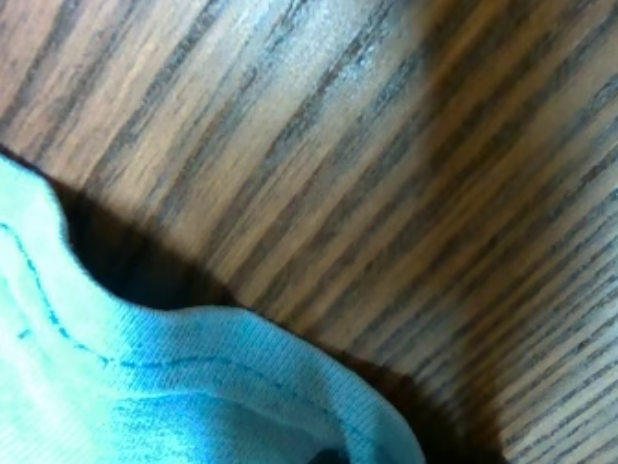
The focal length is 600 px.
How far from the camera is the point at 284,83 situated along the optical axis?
7.2cm

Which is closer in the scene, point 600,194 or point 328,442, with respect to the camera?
point 600,194

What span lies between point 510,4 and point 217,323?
5.6cm

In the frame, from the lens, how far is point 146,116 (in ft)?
0.254

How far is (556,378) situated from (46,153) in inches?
2.96

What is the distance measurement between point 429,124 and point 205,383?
49 mm

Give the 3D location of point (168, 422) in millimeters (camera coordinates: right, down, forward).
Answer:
(-21, 29, 92)

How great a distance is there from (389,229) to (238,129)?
22 millimetres

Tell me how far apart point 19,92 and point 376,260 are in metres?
0.048

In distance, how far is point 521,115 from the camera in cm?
6.7

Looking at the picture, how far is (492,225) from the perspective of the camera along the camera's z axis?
0.073 meters

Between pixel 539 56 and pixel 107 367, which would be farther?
pixel 107 367

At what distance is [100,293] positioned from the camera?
86 millimetres

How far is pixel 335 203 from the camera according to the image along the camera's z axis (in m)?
0.077

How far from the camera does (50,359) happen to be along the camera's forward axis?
0.091 meters

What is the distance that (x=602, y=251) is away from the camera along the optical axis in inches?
2.80

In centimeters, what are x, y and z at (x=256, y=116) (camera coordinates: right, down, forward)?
(-0.6, -1.4, 7.4)

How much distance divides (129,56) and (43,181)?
0.022 metres

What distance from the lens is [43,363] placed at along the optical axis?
0.092 metres

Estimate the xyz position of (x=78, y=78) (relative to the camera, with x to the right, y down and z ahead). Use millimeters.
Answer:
(-27, -18, 77)

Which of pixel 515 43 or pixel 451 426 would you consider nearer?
pixel 515 43
